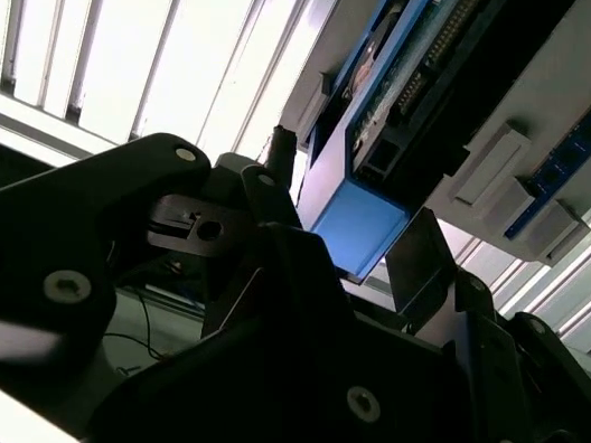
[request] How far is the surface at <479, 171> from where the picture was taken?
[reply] The camera is 0.264 m from the surface at <479, 171>.
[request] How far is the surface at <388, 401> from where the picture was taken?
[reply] The camera is 0.066 m from the surface at <388, 401>.
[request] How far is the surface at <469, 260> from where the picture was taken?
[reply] The camera is 0.319 m from the surface at <469, 260>.
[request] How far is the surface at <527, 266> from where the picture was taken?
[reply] The camera is 0.317 m from the surface at <527, 266>.
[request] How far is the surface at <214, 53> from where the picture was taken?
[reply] The camera is 0.255 m from the surface at <214, 53>.
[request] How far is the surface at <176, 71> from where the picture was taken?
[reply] The camera is 0.262 m from the surface at <176, 71>.
